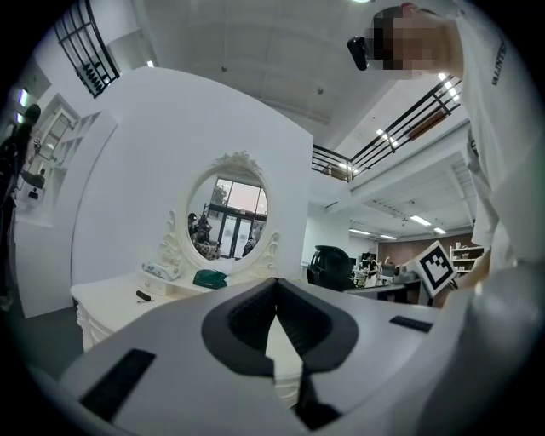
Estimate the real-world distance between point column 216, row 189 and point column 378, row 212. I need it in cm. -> 410
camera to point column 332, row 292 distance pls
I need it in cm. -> 8
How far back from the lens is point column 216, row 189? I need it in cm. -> 72
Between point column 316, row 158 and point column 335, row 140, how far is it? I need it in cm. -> 236
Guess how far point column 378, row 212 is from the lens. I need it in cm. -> 311
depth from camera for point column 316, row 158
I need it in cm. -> 282
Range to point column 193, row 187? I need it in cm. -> 65
